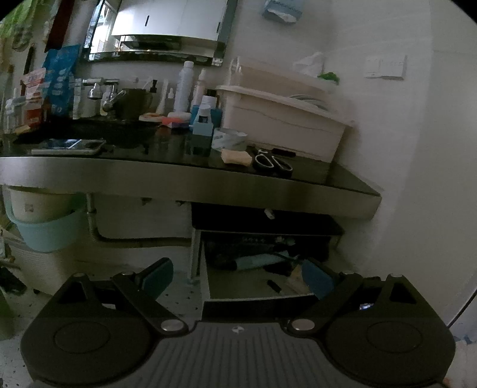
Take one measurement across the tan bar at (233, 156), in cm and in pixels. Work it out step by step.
True size ≈ 6.2 cm
Opposite edges: (221, 155), (252, 159)
Size in pixels = √((252 - 221)² + (159 - 155)²) = 31 px
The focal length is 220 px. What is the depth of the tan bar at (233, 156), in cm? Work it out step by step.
Depth = focal length · true size / size in pixels = 220 · 6.2 / 31 = 44.0 cm
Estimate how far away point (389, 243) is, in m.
0.470
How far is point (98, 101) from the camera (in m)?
0.647
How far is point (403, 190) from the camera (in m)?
0.439
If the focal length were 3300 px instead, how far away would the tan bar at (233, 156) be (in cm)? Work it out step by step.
Depth = focal length · true size / size in pixels = 3300 · 6.2 / 31 = 660.0 cm
